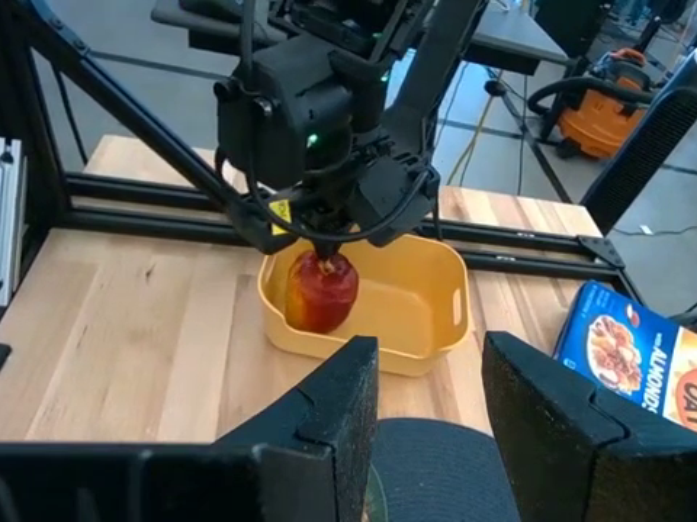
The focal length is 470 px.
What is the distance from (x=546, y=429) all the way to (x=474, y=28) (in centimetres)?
42.5

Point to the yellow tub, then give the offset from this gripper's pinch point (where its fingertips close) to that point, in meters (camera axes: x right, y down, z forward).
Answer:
(410,313), offset (0.051, 0.042, 0.430)

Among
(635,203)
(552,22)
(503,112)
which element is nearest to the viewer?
(635,203)

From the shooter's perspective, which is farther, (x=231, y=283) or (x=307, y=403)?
(x=231, y=283)

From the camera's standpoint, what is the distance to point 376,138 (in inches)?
13.78

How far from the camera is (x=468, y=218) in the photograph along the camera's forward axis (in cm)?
69.3

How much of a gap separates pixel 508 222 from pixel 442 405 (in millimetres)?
353

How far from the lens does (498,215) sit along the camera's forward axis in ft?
2.346

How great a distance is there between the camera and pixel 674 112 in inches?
50.78

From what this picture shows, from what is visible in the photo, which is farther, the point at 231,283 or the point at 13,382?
the point at 231,283

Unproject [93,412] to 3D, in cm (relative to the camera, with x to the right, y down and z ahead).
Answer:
(-20.7, 12.4, 40.1)

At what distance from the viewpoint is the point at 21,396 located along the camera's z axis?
400 millimetres

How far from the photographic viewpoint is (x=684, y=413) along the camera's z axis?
0.447 m

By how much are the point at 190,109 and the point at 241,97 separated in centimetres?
231.3

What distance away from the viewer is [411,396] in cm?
46.8

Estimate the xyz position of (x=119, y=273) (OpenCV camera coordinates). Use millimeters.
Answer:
(-233, 13, 503)

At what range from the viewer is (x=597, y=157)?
288.3cm

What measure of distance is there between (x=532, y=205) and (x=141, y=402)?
0.629m
